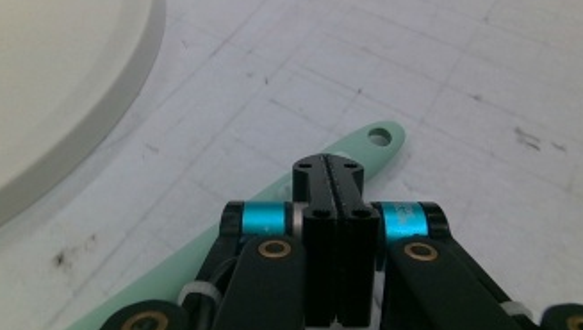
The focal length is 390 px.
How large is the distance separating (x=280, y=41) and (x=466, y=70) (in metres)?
0.070

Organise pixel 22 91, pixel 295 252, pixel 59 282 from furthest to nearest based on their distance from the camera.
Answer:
pixel 22 91, pixel 59 282, pixel 295 252

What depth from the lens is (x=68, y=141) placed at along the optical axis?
119 mm

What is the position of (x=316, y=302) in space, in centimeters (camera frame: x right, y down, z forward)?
(0.5, 2.7, 7.7)

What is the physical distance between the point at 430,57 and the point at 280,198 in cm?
8.7

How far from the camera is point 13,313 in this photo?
0.100 meters

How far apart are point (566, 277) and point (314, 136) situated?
8.1 centimetres

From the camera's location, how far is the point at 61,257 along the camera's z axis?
0.108m

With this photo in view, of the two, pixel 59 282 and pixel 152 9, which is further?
pixel 152 9

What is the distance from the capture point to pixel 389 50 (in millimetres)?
148

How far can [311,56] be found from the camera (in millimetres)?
148

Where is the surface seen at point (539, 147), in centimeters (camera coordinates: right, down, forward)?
(8.0, -0.6, 12.4)

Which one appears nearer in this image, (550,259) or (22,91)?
(550,259)

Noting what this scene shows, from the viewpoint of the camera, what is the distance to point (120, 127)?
132 millimetres

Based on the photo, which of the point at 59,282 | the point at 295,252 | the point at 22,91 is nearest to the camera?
the point at 295,252

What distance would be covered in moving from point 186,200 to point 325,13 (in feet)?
0.319

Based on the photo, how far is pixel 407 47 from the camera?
0.149m

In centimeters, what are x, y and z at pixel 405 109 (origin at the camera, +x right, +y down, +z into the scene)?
(3.9, -1.9, 13.3)

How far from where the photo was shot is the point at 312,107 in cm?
13.5

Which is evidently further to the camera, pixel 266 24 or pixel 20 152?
pixel 266 24

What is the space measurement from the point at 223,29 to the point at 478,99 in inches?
3.95

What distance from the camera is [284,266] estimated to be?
6.3cm

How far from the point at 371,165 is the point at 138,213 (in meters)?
0.070
